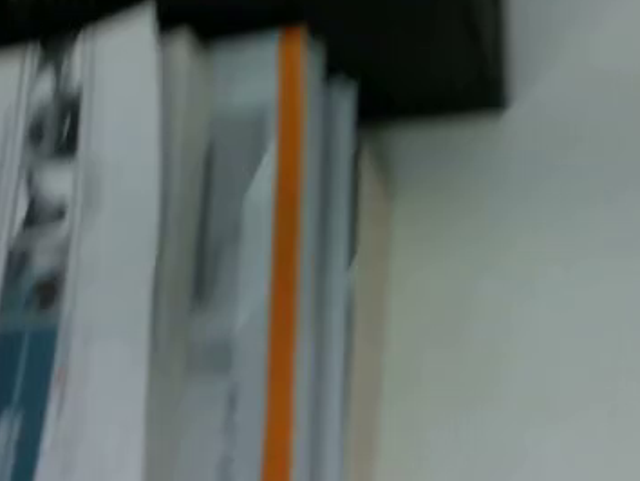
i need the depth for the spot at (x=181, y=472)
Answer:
293 millimeters.
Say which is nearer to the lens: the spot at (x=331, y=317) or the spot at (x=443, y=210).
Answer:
The spot at (x=331, y=317).
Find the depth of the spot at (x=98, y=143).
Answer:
337 millimeters.
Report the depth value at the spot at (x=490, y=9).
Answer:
383 millimeters.
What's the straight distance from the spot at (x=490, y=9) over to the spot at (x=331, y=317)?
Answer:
130 millimeters.
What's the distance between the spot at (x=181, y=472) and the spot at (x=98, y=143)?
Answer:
108 millimeters.
